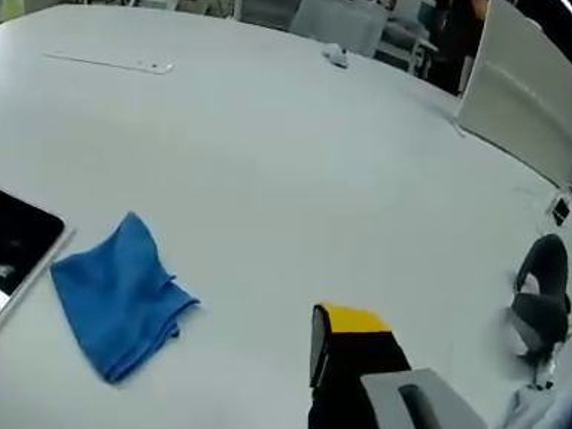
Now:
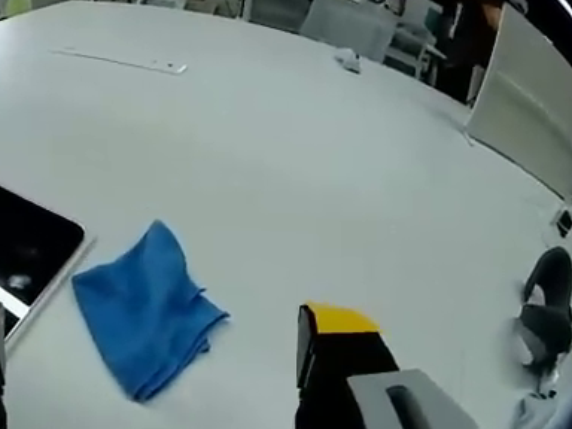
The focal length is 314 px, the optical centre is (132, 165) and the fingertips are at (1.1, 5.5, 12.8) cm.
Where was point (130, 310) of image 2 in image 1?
[104, 296]
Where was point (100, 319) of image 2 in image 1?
[76, 305]
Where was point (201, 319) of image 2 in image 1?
[171, 304]
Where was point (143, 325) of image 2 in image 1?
[115, 309]
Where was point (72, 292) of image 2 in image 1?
[50, 280]
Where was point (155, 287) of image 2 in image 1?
[126, 273]
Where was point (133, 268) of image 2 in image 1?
[108, 257]
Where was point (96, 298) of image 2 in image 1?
[72, 285]
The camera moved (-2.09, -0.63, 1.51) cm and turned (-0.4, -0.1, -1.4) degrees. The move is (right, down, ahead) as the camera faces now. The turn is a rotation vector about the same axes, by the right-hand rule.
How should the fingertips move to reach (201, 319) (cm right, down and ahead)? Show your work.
Same point in image 1: (171, 304)
Lens distortion: too large to triangulate
Depth ≈ 19.5 cm
Right of the camera ≈ 4.8 cm
Down from the camera ≈ 10.7 cm
From the fingertips = (right, down, depth) − fingertips = (4.8, 10.7, 19.5) − (1.1, 5.5, 12.8) = (3.7, 5.2, 6.7) cm
Between the fingers? no
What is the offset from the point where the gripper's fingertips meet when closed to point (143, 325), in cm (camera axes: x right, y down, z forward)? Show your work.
Same point in image 1: (115, 309)
Lens distortion: too large to triangulate
Depth ≈ 18.8 cm
Right of the camera ≈ 0.8 cm
Down from the camera ≈ 10.6 cm
From the fingertips = (right, down, depth) − fingertips = (0.8, 10.6, 18.8) − (1.1, 5.5, 12.8) = (-0.3, 5.1, 6.0) cm
Between the fingers? no
